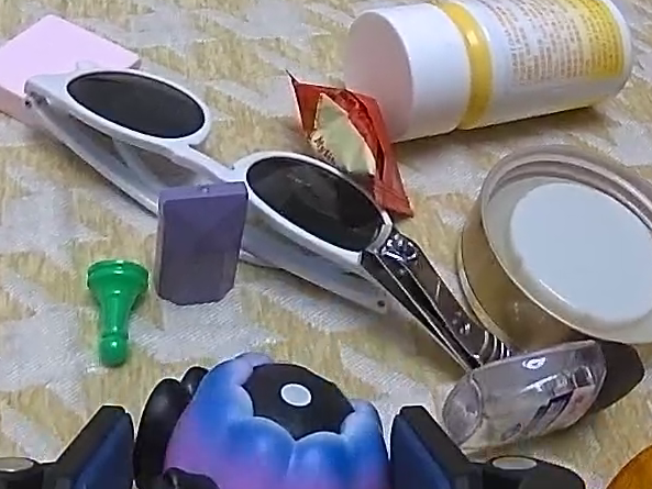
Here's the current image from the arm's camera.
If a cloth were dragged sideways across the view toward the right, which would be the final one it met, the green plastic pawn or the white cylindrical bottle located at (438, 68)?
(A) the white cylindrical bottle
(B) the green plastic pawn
(A) the white cylindrical bottle
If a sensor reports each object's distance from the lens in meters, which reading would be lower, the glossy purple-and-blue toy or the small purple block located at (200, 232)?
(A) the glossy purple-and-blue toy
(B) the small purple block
(A) the glossy purple-and-blue toy
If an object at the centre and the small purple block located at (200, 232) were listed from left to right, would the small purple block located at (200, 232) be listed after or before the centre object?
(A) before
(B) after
(A) before
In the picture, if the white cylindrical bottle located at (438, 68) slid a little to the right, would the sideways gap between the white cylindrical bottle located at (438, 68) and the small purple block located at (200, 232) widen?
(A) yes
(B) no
(A) yes
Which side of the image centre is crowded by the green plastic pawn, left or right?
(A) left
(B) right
(A) left
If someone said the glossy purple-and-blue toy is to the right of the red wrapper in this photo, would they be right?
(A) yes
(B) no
(B) no
